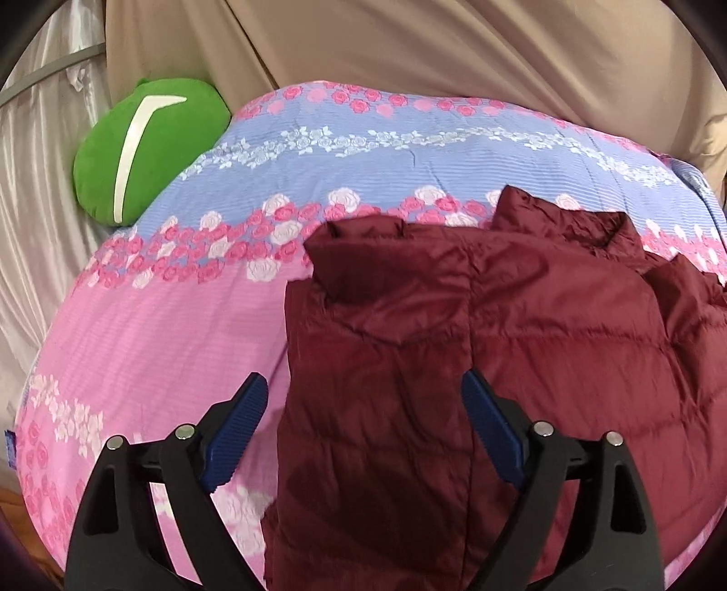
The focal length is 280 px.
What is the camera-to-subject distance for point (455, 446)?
0.368 ft

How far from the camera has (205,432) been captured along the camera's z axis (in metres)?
0.069

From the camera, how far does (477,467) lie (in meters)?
0.102

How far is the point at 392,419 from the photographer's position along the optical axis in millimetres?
129

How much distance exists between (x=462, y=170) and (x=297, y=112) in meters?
0.290

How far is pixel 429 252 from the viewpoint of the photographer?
0.158m

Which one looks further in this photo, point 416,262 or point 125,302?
point 125,302

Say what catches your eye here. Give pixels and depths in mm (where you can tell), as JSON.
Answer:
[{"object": "dark red puffy jacket", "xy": [523, 346]}, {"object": "green pillow", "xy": [146, 146], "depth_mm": 338}, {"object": "tan curtain", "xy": [409, 50]}, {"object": "big bed cover", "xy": [150, 346], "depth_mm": 217}]

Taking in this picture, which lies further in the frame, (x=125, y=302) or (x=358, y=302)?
(x=125, y=302)

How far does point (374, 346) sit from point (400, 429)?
0.169 feet

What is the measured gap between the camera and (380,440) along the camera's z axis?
124 millimetres

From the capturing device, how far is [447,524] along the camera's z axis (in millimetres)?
89

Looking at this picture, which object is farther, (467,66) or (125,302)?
(467,66)

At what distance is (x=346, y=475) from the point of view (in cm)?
11.7

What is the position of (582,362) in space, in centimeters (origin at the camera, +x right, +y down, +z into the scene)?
(12.0, 3.6, 11.4)

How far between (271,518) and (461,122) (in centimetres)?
55.5

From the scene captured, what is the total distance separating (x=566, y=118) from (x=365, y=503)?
0.688 m

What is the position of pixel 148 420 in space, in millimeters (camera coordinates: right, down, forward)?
(-184, 107, 169)
